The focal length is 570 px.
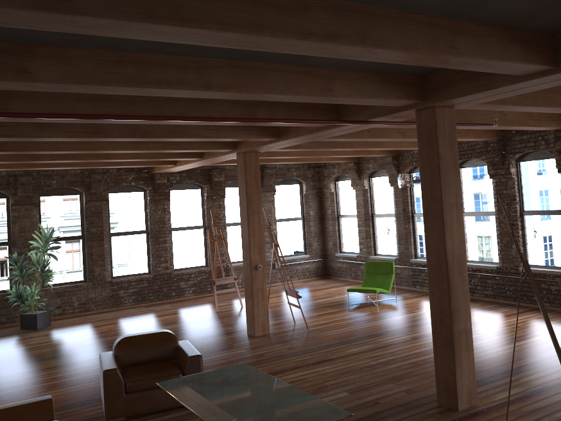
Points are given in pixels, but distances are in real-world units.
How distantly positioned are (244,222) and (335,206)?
6.45 meters

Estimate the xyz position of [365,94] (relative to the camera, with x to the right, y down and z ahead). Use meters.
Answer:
(0.80, -1.09, 5.27)

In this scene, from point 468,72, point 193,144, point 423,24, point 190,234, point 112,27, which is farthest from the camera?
point 190,234

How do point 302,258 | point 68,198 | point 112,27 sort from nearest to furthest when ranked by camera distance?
point 112,27
point 68,198
point 302,258

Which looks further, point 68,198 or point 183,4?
point 68,198

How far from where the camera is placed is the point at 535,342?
807 centimetres

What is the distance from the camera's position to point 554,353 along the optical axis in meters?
7.45

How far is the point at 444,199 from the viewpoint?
5753 mm

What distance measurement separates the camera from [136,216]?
13.7 meters

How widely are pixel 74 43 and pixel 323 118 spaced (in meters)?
3.50

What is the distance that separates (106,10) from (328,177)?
13.2 m

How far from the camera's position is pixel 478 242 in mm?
11584

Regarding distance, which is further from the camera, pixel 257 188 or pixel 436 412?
pixel 257 188

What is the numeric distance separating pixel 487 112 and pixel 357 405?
469 cm

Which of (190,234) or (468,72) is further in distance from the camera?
(190,234)

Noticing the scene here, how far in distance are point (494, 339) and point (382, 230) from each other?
600cm

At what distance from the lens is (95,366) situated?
27.9ft

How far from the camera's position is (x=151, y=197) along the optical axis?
13.6 meters

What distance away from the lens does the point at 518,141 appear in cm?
1033

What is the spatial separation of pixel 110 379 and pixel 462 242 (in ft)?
13.0

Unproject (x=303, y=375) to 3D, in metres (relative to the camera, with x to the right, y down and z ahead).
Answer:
(0.29, 2.08, 7.35)

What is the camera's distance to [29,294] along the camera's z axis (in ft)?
38.6

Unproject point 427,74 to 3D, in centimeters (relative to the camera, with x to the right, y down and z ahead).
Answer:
(148, -136, 561)
